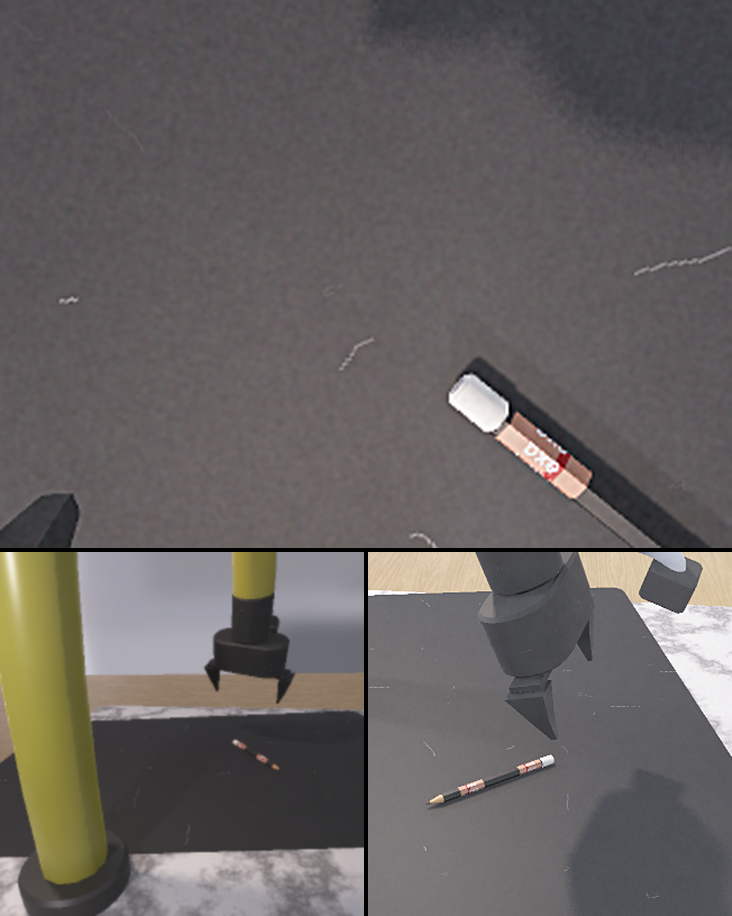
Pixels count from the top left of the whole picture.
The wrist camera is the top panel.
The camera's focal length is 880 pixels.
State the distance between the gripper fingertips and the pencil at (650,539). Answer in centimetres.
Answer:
about 9.5 centimetres
